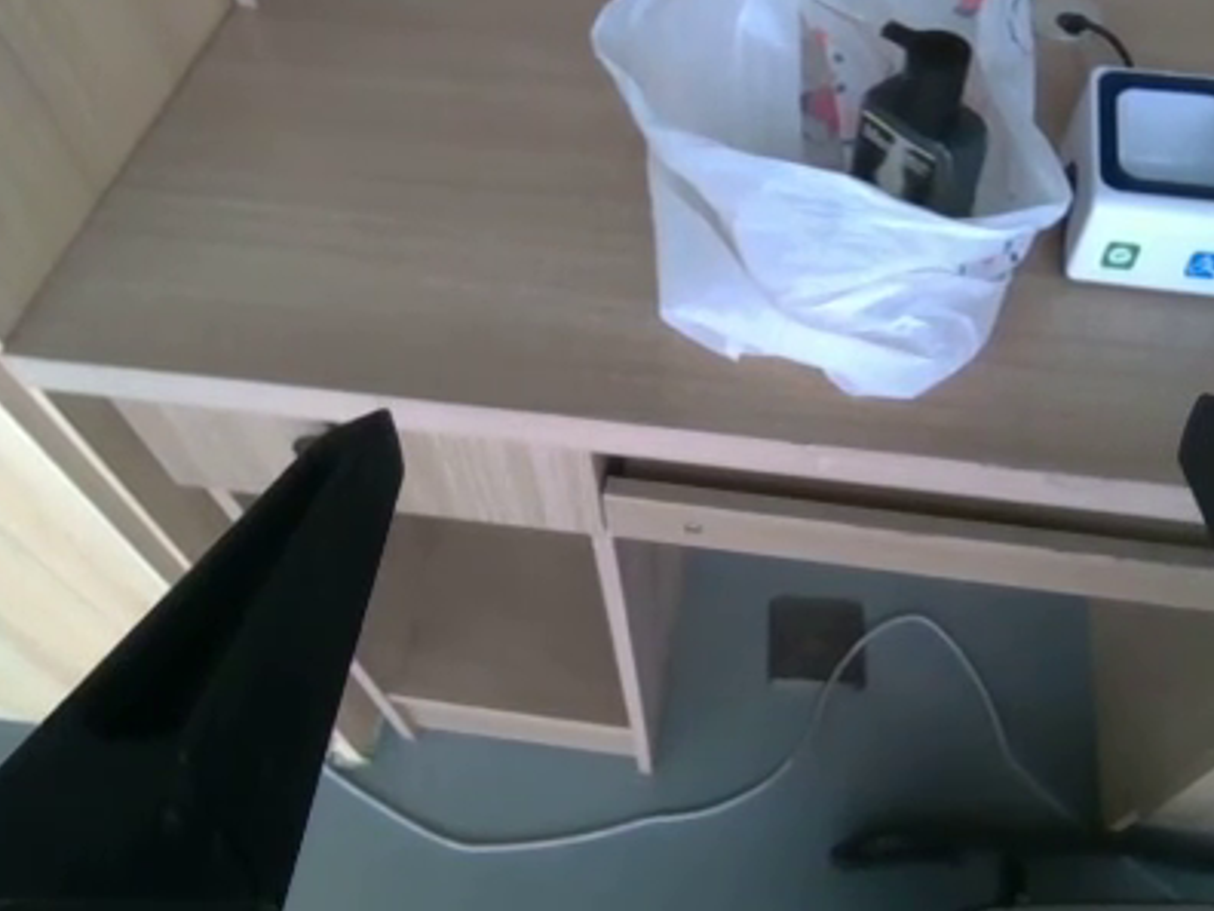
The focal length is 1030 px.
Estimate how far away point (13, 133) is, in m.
0.528
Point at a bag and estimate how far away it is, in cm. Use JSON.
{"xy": [826, 277], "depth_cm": 46.9}
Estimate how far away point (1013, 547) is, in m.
0.579
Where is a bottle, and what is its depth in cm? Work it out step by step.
Position in the image: (921, 130)
Edge pixels: (862, 107), (985, 131)
Span in the image = √((985 − 862)² + (131 − 107)²) = 125 px
Actual span ≈ 6.0 cm
Distance from the camera = focal length × actual span ÷ span in the image = 1030 × 6.0 ÷ 125 = 49.4 cm
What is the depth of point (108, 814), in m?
0.077
